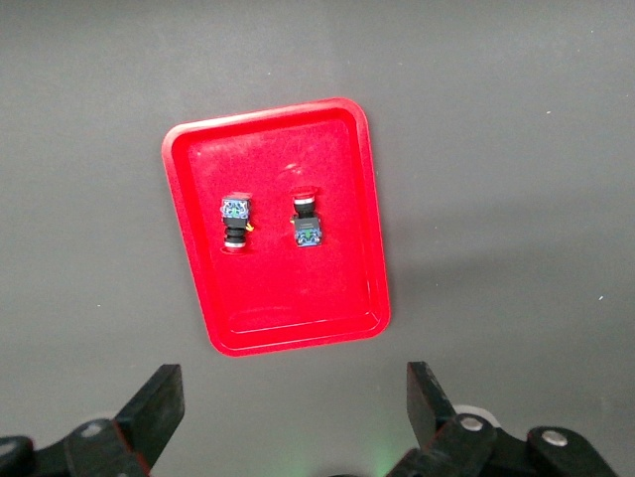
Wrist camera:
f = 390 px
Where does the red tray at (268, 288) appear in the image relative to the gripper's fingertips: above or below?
above

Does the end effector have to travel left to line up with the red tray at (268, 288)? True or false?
true

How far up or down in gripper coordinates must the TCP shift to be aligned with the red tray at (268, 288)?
0.041 m down

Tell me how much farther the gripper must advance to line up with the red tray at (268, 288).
about 0.402 m

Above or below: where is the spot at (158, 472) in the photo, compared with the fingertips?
below

